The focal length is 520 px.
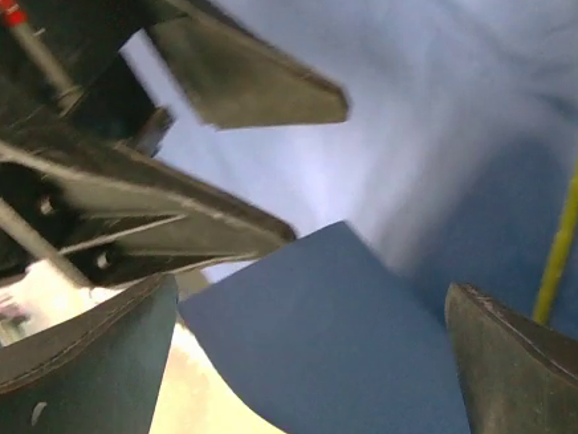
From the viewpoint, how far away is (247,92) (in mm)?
221

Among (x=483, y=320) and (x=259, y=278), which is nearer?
(x=483, y=320)

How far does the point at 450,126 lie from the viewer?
237 mm

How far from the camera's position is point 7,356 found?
0.086 metres

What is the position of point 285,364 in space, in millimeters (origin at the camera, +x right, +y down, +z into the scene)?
(-1, 42, 147)

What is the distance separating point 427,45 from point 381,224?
0.098 m

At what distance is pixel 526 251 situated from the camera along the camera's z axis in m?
0.230

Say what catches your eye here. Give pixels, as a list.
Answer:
- wrap (344, 343)

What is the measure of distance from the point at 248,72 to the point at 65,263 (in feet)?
0.331

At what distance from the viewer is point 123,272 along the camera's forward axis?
7.63 inches

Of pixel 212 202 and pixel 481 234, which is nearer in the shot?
pixel 212 202

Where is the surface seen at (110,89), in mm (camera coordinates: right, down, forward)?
(-73, -52, 217)

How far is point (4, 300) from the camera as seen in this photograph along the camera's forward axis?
2.502 ft

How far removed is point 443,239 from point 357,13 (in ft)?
0.391

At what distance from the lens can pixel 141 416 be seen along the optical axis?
0.400 feet

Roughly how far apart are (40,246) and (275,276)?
3.21 inches

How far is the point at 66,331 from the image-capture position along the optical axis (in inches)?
3.90

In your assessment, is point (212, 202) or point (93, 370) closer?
point (93, 370)
